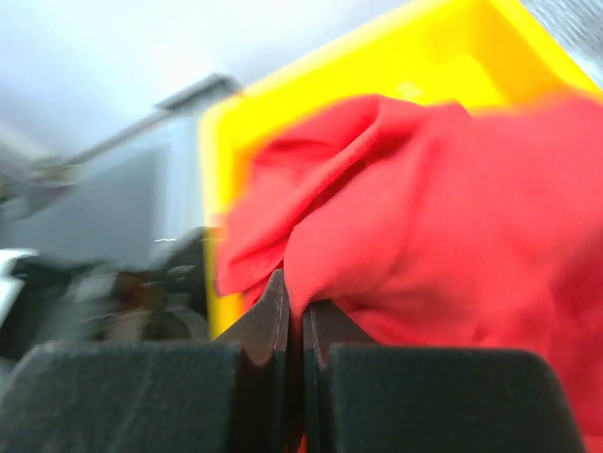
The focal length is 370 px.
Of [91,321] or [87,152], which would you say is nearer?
[91,321]

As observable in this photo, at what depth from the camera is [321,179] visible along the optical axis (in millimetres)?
128

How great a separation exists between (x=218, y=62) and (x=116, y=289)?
0.33m

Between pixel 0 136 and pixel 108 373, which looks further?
pixel 0 136

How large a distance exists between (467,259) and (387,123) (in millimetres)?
56

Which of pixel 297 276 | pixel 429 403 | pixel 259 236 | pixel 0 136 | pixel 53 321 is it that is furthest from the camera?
pixel 0 136

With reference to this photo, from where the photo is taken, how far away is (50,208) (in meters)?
0.50

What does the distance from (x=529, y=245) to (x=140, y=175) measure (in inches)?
16.69

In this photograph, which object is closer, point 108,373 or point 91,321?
point 108,373

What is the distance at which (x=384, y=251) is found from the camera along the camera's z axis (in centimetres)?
11.5

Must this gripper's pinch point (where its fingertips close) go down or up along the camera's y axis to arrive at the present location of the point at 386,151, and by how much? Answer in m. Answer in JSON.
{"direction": "up", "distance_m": 0.049}

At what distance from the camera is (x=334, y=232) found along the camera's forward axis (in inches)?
4.45

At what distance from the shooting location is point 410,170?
12.9 centimetres

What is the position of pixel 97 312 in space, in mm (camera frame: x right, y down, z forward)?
(-105, 42, 188)

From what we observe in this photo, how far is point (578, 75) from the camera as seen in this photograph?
204 millimetres

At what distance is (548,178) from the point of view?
136mm

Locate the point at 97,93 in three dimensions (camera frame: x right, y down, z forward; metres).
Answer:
(-0.248, -0.165, 0.444)

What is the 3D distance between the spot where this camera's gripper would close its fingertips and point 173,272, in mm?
159

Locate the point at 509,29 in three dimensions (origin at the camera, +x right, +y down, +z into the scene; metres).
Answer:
(0.138, -0.134, 0.244)

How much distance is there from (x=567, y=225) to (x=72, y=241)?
19.34 inches

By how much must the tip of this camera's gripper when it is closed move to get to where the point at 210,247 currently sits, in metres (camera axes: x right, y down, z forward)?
(-0.068, -0.006, 0.134)

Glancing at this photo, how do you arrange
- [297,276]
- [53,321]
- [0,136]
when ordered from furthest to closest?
[0,136] > [53,321] > [297,276]

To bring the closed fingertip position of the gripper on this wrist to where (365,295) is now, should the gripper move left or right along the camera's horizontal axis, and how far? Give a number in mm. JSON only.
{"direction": "right", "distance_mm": 21}

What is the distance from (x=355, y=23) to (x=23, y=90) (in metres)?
0.39

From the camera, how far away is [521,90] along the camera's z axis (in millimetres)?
252

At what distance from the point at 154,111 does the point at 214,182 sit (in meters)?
0.25

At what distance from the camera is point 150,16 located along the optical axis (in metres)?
0.38
